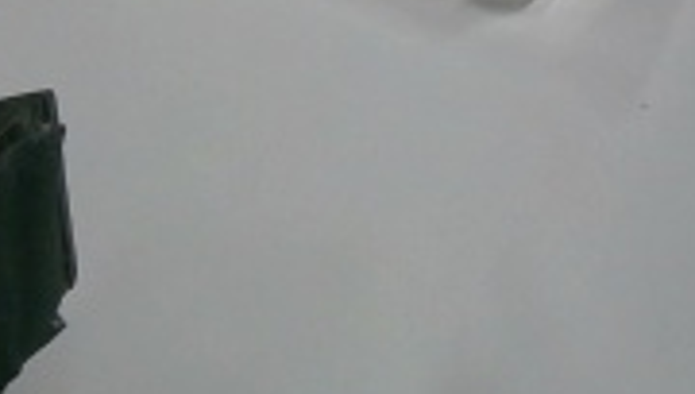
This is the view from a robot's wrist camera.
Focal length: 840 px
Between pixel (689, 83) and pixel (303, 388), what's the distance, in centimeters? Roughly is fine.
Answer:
20 centimeters.
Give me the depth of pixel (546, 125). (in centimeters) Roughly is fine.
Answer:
28 centimeters.
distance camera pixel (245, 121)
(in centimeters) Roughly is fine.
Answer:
27 centimeters.
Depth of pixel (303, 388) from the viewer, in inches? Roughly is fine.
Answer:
8 inches.
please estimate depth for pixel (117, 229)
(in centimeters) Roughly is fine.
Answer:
23 centimeters.
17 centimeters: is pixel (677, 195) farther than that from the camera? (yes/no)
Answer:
Yes.
